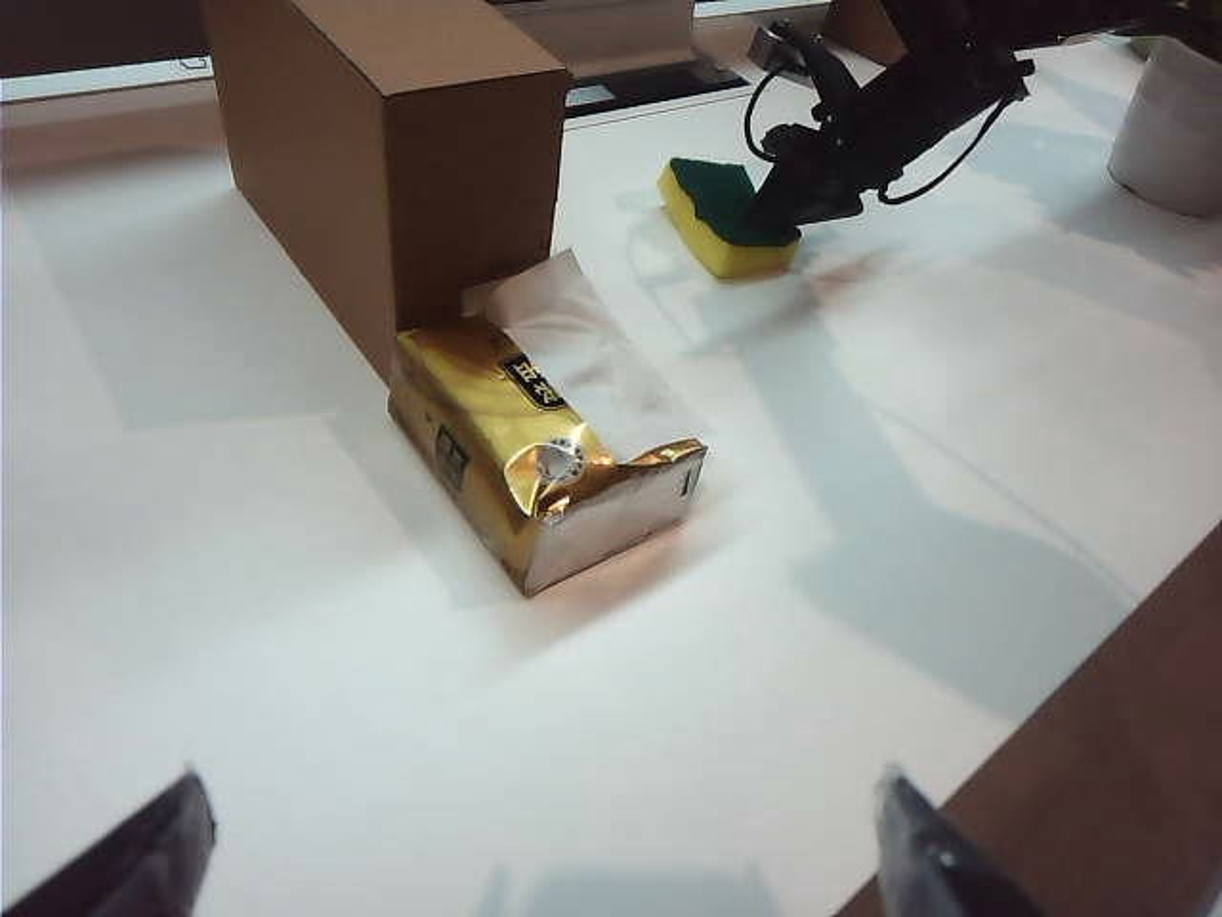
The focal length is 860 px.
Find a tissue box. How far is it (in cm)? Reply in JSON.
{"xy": [554, 505], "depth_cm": 37.0}
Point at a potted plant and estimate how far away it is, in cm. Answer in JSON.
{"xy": [1169, 142], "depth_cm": 80.6}
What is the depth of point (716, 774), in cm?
35.9
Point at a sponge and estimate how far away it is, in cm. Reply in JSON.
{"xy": [707, 195], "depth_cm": 63.3}
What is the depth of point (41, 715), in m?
0.325
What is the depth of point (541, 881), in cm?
31.8
